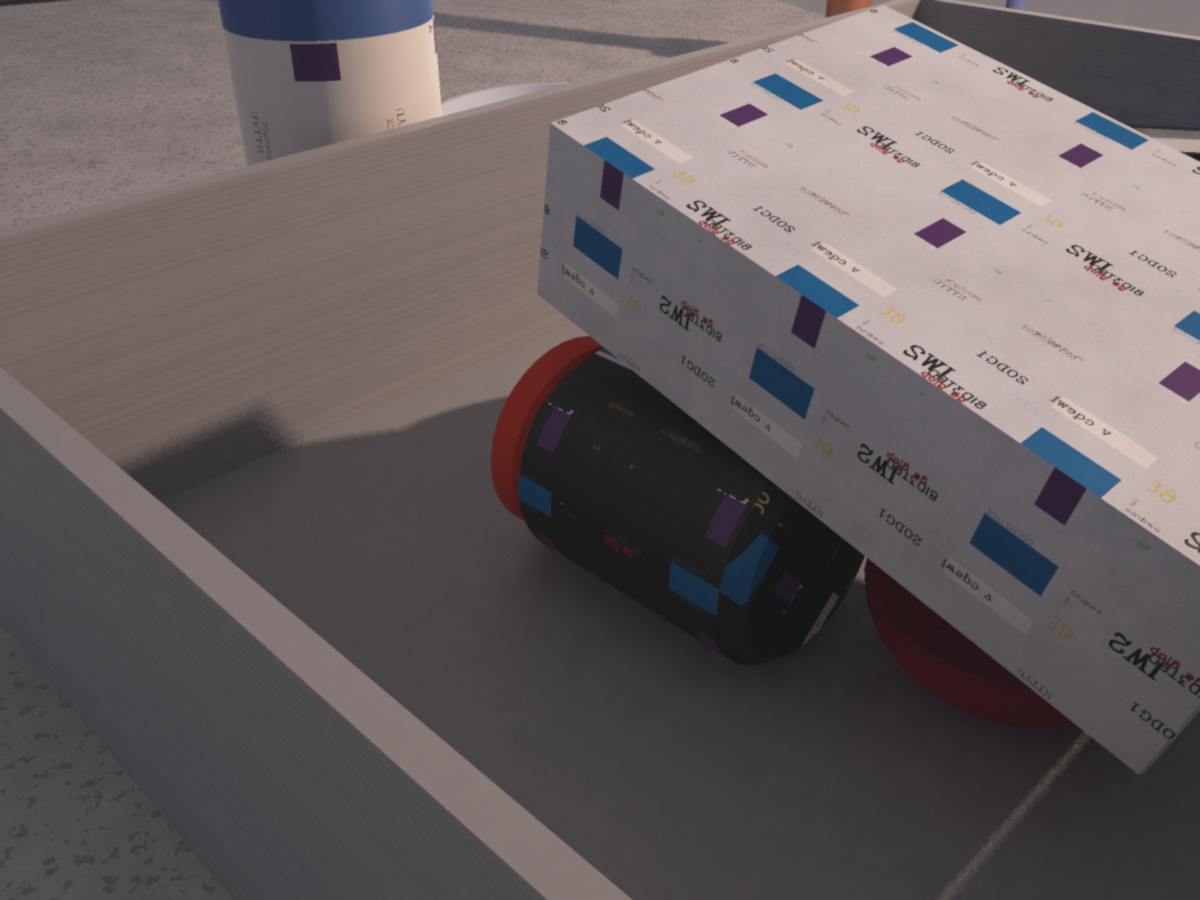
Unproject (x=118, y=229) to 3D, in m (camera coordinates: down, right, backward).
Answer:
(-0.076, -0.166, -0.393)

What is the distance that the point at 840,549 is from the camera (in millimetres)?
357

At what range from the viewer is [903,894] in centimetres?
29.2

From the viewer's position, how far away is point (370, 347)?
1.612ft

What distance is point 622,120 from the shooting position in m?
0.329

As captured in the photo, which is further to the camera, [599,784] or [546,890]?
[599,784]

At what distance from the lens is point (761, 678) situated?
0.360m

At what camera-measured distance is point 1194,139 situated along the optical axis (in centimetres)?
42.8

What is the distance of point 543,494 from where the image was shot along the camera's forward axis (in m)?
0.369

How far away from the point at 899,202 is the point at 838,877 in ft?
0.594

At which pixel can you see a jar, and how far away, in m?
(664,507), 0.336 m

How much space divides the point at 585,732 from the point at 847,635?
0.316 ft

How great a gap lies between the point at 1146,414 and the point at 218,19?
47.50 inches

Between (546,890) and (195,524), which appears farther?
(195,524)

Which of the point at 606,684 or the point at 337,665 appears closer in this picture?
the point at 337,665

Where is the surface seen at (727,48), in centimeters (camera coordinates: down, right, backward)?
(-20.6, 6.5, -58.5)

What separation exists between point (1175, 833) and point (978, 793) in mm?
51

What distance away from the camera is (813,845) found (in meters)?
0.305
